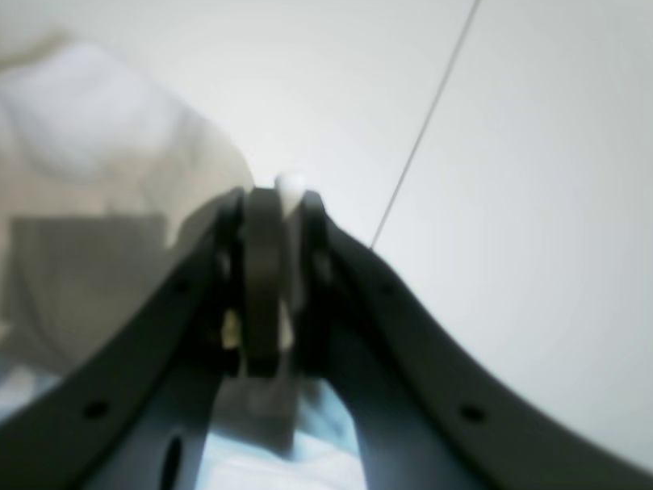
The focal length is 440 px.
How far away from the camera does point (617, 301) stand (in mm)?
274

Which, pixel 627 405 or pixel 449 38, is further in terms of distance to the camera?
pixel 627 405

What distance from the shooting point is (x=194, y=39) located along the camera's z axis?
169 millimetres

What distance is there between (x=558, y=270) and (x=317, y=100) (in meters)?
0.163

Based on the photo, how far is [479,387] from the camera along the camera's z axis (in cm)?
6.4

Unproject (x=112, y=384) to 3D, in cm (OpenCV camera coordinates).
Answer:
(-3.0, 2.0, 5.9)

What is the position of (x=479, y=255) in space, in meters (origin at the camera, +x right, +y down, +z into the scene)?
(0.077, 0.006, 0.234)

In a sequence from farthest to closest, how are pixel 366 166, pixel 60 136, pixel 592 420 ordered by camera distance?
pixel 592 420 > pixel 366 166 > pixel 60 136

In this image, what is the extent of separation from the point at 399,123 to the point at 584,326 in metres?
0.165

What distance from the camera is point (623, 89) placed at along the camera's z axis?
251 mm

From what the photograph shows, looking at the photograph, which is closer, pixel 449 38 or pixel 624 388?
pixel 449 38

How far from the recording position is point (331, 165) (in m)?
0.197

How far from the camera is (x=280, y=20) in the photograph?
18.0cm

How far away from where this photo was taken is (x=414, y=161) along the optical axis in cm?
21.2

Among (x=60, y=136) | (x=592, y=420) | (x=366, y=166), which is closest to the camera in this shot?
(x=60, y=136)

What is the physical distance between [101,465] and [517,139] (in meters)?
0.233

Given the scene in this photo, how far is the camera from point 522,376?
255 millimetres

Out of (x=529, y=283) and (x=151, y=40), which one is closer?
(x=151, y=40)

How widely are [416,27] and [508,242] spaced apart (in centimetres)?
11.5

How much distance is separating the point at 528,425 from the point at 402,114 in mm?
170

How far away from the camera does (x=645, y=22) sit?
0.249 meters

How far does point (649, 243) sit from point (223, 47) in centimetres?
26.2

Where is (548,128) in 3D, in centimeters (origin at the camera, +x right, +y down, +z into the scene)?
(11.1, -5.9, 23.7)
